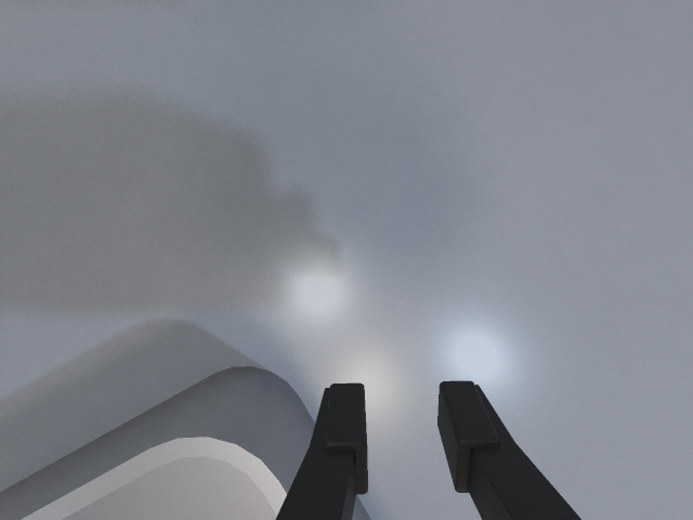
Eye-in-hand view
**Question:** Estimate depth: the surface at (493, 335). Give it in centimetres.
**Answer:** About 17.7cm

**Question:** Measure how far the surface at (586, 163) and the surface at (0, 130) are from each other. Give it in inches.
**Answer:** About 9.1in

